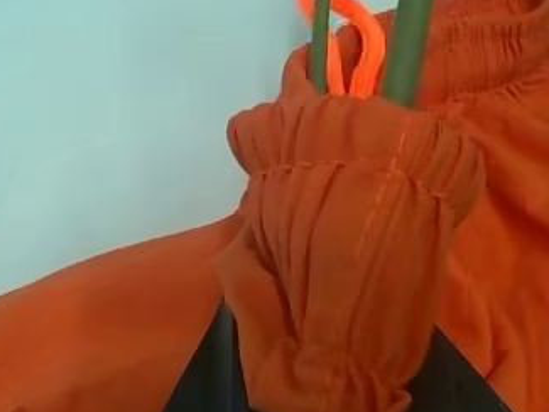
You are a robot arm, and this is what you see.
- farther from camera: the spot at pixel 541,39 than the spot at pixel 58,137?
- no
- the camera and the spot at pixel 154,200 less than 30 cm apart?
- yes
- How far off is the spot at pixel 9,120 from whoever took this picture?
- 28.0 cm
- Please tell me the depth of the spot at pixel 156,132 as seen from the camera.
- 25.7 cm
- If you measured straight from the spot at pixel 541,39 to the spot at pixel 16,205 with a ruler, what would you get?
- 19.0 cm
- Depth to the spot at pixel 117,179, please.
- 24.7 cm
